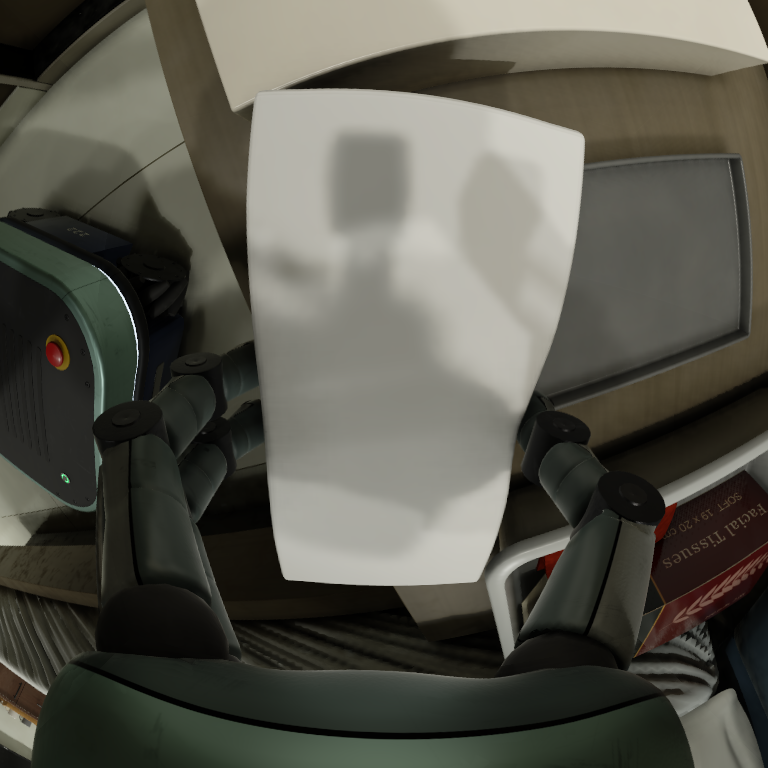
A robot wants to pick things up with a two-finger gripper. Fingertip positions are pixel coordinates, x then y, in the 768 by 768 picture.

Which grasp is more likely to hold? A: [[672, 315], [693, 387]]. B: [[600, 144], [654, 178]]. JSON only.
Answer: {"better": "A", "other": "slips"}

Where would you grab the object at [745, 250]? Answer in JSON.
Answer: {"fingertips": [[664, 341], [664, 382]]}

